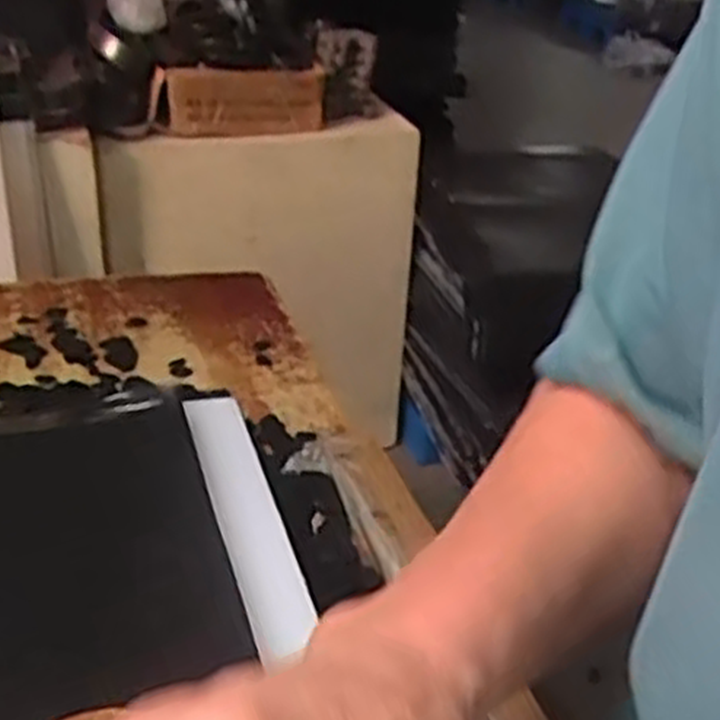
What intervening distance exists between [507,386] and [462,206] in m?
0.342

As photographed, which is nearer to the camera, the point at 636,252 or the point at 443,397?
the point at 636,252

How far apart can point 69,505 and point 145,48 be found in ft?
4.434

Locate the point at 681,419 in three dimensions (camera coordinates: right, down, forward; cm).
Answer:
(11.8, 2.2, 37.0)

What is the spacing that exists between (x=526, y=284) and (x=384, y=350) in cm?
37.2

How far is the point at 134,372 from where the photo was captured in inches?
26.82

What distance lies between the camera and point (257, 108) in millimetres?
1724

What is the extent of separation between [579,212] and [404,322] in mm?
392

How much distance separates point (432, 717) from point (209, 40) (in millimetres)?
1658

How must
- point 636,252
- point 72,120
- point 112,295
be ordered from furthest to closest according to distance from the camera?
point 72,120 > point 112,295 > point 636,252

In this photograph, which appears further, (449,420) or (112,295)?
(449,420)

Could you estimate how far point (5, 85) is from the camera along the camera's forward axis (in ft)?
5.477

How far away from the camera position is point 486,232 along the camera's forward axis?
5.792 ft

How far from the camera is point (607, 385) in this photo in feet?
1.247

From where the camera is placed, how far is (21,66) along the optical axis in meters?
1.647

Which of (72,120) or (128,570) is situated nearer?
(128,570)

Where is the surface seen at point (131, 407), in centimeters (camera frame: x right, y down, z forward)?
(-13.3, 2.8, 58.4)

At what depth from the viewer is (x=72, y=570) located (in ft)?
2.023

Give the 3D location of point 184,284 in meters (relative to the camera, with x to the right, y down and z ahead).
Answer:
(-0.140, -0.060, 0.805)

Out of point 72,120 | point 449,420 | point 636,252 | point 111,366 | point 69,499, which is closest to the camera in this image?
point 636,252

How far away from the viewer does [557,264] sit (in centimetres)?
172.9

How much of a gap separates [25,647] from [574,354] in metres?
0.420

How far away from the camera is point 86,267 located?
1.793 m
